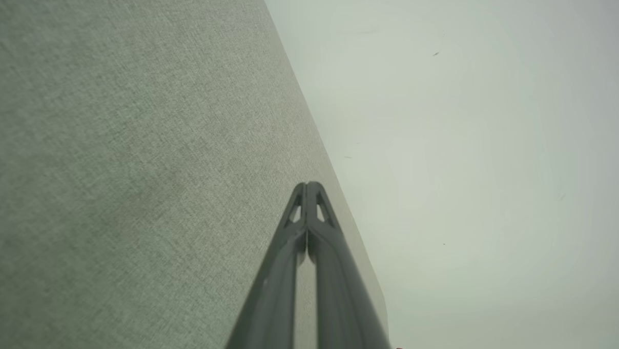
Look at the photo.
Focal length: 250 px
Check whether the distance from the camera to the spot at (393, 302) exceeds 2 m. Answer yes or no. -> No
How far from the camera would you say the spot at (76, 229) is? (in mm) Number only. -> 110
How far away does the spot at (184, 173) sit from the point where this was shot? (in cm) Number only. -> 16.8
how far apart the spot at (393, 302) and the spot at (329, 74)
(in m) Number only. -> 0.825
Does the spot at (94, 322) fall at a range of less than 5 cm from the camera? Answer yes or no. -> No
